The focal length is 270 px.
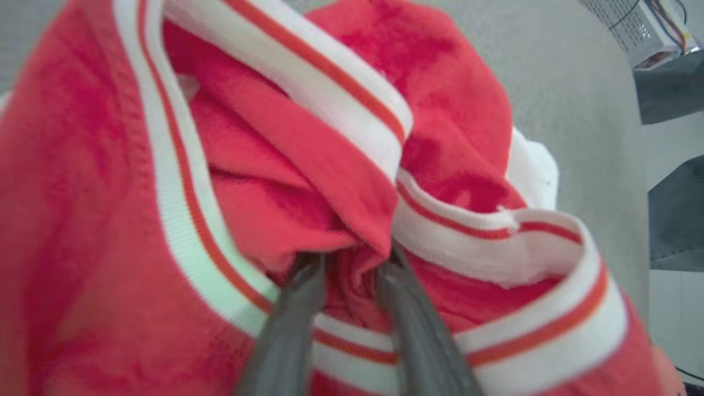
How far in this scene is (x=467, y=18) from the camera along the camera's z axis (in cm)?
17.9
